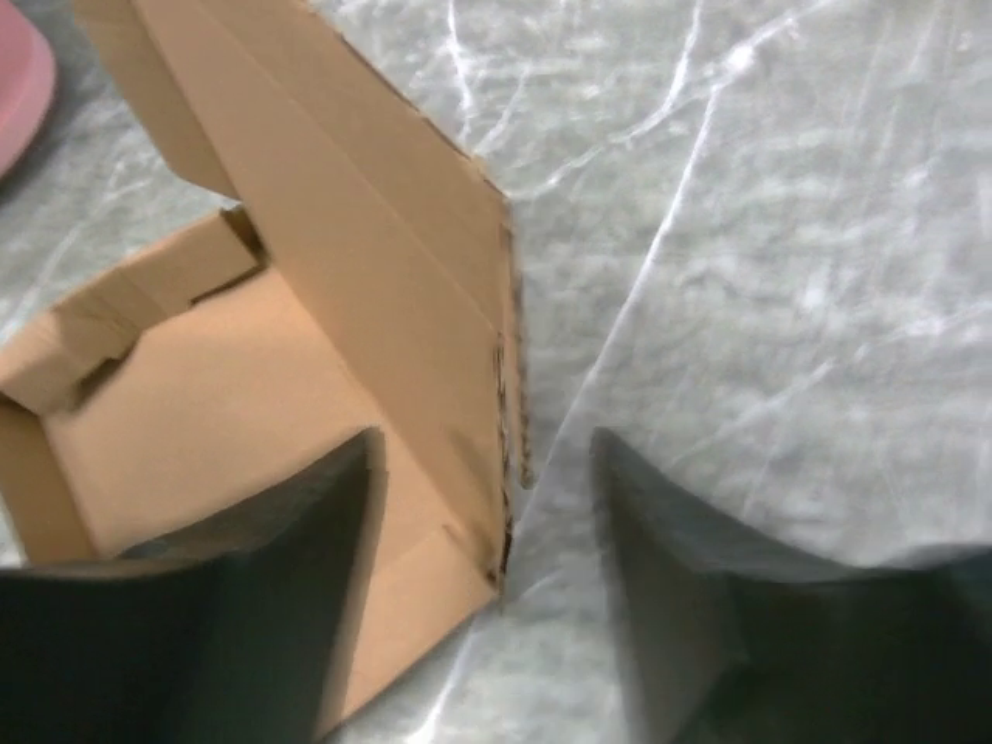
How much farther forward along the gripper's axis is the box near (x=152, y=386) than the fingertips in m? Tell me briefly.
Looks like 0.093 metres.
Which way to the box near (x=152, y=386) from the tool tip, left or right? Answer in a sentence.
Pretty sure it's left.
